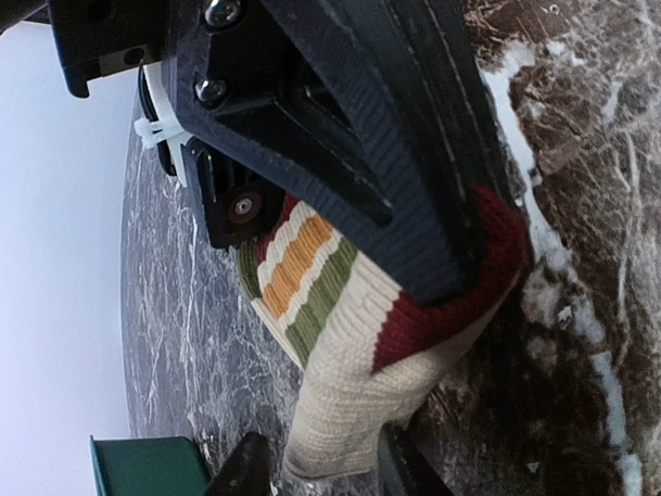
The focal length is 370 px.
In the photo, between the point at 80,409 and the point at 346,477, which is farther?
the point at 80,409

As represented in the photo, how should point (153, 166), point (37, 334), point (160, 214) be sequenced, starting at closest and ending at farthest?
1. point (160, 214)
2. point (153, 166)
3. point (37, 334)

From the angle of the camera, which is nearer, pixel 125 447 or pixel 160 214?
pixel 125 447

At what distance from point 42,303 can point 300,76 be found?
24.22 inches

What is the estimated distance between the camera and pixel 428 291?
0.063 meters

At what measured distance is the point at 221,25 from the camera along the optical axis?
0.200 feet

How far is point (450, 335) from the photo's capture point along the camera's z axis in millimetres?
70

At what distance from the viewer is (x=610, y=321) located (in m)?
0.068

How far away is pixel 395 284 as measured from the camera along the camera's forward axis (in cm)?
7.0

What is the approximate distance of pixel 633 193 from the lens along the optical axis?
65mm

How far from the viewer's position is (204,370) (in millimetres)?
242

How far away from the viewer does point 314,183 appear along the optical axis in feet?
0.234

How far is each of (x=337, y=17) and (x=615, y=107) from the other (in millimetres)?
72

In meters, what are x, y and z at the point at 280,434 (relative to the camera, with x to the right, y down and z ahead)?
(-0.024, 0.092, 0.167)

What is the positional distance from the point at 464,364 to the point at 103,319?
2.004 ft

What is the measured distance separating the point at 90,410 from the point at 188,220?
1.524 feet

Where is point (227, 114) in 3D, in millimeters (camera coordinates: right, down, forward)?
(-24, -31, 80)

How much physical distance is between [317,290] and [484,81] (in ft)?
0.294

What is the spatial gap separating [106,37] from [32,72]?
70.8 cm

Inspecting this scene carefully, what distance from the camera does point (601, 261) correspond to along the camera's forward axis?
71 mm

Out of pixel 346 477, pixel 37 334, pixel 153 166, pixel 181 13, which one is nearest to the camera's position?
pixel 181 13

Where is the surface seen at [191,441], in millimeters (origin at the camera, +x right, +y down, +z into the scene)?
(-115, 162, 267)

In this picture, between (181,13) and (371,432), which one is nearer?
(181,13)
